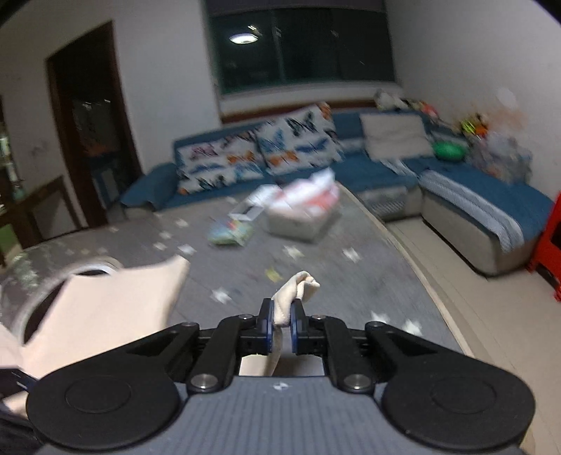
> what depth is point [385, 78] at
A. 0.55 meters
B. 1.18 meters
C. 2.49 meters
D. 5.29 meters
C
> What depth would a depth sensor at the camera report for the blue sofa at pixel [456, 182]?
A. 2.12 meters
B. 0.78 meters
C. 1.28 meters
C
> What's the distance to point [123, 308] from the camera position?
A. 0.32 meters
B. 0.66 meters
A
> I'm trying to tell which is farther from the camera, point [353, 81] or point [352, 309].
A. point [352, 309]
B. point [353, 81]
B
